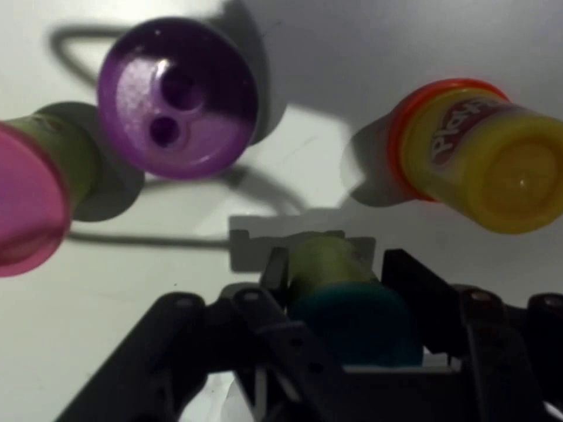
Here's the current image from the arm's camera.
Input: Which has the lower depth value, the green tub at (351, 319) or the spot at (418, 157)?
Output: The green tub at (351, 319)
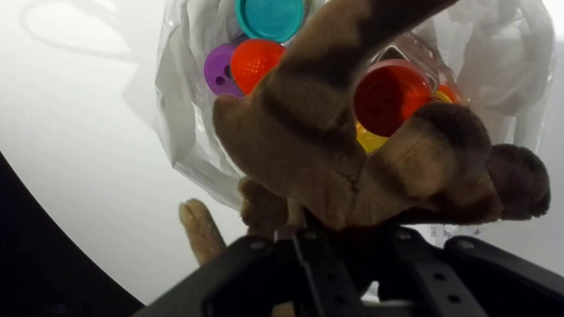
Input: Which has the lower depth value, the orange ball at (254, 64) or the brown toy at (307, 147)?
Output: The brown toy
